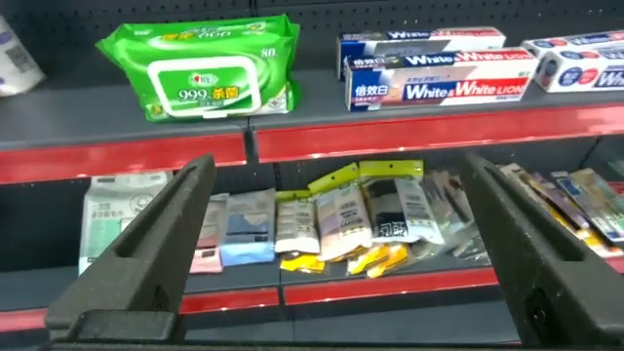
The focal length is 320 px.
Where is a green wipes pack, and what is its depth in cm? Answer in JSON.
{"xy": [207, 68], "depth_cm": 34.8}
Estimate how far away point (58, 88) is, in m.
0.48
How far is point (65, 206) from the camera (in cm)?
82.6
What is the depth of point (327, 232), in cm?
71.9
